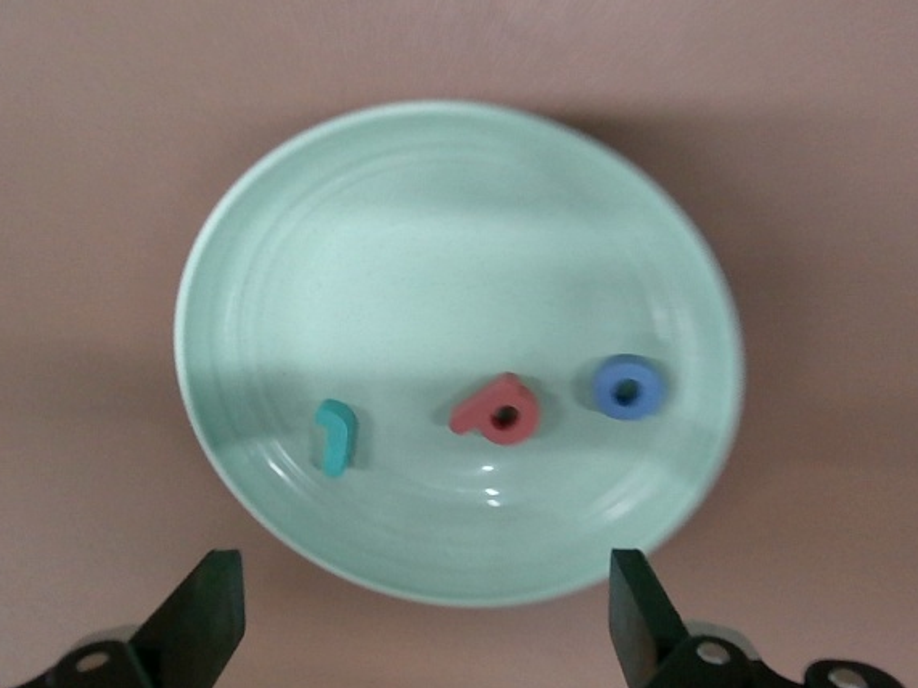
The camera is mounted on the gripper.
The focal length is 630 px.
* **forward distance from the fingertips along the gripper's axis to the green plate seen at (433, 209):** 56mm
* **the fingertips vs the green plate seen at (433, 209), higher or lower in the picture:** Lower
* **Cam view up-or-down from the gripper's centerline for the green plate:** Up
